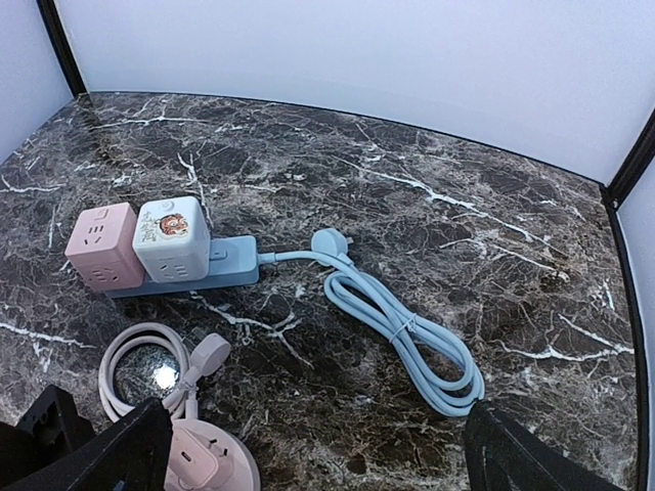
Input: What distance is the spot at pixel 564,371 from the camera at?
Output: The depth is 27.2 cm.
Input: How much larger is the depth of the spot at pixel 238,226 than that of the spot at pixel 198,402?
Output: It's 12.0 cm deeper.
Input: If you stretched a string from the spot at pixel 440,196 straight to the spot at pixel 278,40, how long would it be?
Output: It comes to 35.6 cm.
